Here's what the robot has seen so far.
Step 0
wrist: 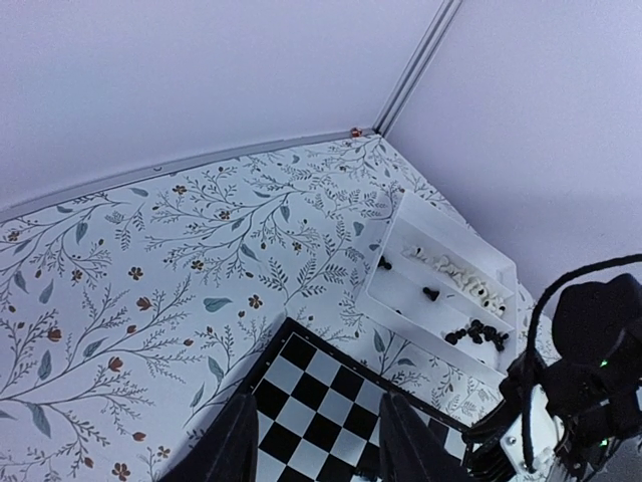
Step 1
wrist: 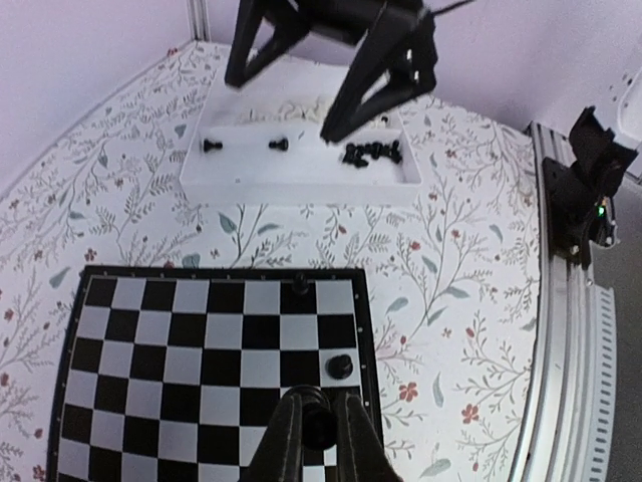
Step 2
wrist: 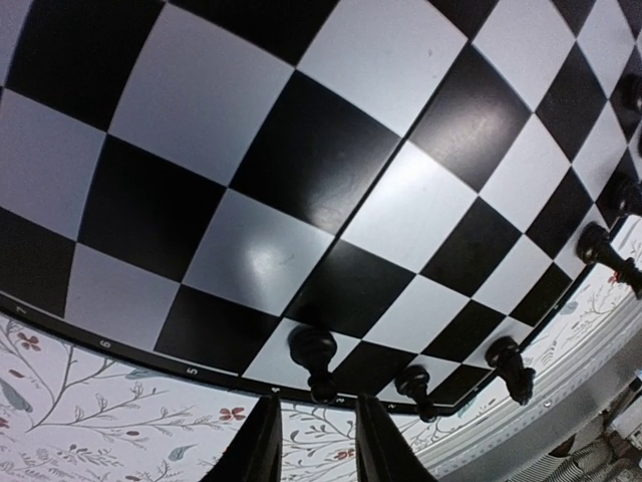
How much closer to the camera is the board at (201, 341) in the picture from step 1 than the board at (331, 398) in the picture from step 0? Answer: 6.1 centimetres
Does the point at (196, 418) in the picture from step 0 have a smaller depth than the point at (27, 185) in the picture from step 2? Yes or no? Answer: no
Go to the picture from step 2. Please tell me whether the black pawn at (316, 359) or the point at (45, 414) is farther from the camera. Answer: the point at (45, 414)
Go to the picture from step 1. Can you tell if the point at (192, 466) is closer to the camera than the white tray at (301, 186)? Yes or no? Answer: yes
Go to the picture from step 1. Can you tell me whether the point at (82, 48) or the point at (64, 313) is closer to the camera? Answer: the point at (64, 313)
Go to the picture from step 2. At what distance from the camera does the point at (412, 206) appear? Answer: around 9.2 centimetres
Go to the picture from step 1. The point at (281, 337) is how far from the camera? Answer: around 27.2 centimetres
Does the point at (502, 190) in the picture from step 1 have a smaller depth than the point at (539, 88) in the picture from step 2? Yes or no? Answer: no
